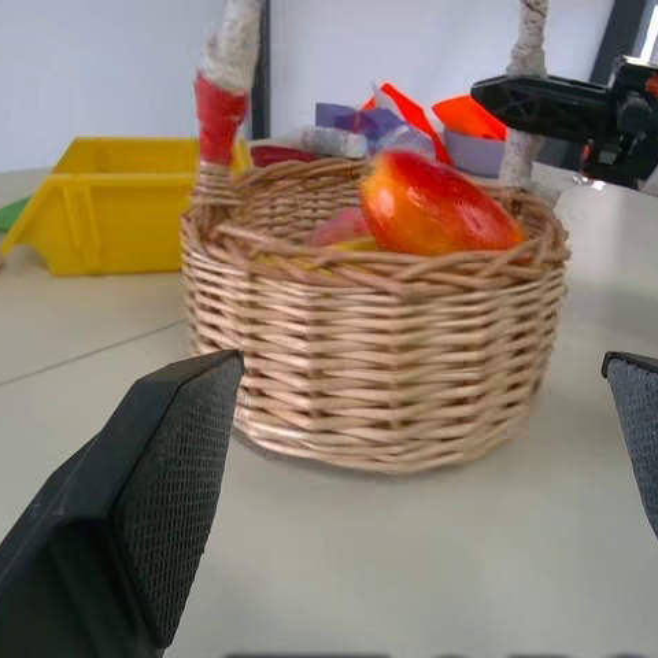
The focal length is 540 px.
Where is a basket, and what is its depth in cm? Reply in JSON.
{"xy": [392, 362], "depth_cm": 21.3}
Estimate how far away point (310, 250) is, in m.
0.20
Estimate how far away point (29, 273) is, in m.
0.40
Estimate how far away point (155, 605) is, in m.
0.07
